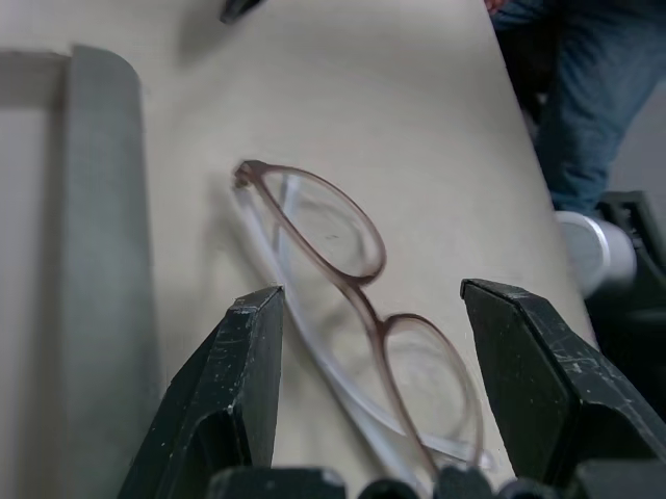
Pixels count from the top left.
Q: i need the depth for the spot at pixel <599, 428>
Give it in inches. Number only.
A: 2.4
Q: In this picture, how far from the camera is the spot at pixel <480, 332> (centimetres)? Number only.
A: 9.8
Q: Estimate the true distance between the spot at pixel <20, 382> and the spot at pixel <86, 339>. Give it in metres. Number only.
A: 0.021
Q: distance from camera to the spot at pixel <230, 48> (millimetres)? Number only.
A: 186
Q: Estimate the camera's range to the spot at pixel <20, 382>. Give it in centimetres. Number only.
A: 11.0
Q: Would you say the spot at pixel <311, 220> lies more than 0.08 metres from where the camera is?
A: Yes
